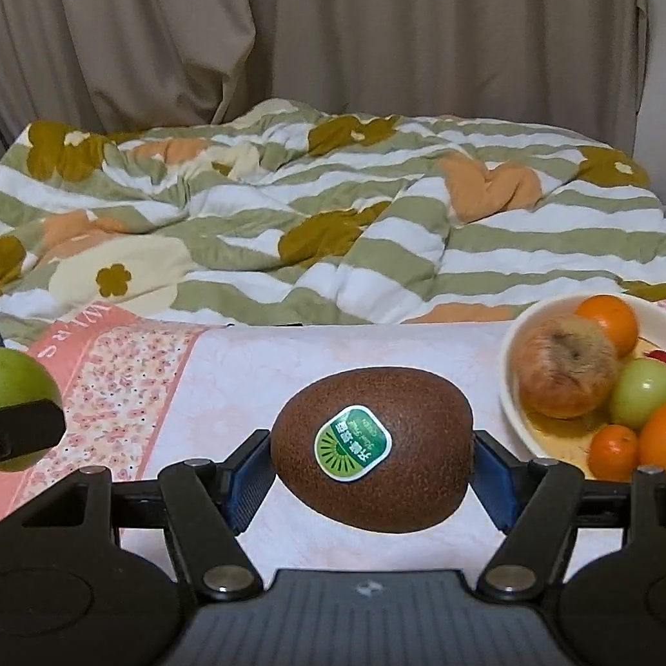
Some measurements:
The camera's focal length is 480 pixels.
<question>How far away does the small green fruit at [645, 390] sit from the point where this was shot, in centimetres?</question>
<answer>28.3 centimetres</answer>
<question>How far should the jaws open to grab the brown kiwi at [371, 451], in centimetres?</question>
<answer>5.3 centimetres</answer>
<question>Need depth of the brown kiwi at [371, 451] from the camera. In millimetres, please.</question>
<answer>112 millimetres</answer>
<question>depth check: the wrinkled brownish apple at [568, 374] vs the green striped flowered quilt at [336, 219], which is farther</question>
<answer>the green striped flowered quilt</answer>
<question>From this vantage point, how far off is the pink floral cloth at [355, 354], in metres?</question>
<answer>0.391 metres</answer>
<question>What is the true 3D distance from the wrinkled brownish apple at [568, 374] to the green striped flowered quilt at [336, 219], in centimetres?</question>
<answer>61.0 centimetres</answer>
